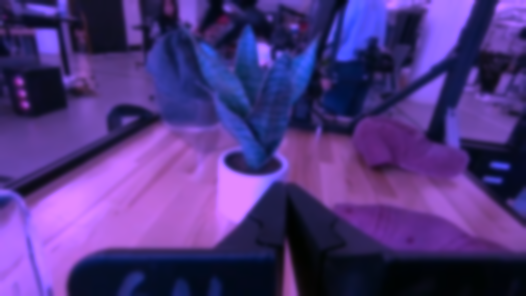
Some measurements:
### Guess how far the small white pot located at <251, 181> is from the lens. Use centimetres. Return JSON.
{"answer_cm": 33.4}

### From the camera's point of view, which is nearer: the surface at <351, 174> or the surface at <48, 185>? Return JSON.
{"answer": "surface at <48, 185>"}

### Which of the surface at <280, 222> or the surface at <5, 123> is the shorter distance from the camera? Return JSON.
{"answer": "surface at <280, 222>"}

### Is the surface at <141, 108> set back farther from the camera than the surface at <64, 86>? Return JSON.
{"answer": false}

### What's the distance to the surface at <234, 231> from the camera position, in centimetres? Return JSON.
{"answer_cm": 6.4}

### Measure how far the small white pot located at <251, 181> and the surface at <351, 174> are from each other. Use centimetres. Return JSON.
{"answer_cm": 27.9}

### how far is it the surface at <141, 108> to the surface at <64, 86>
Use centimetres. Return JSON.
{"answer_cm": 332.5}

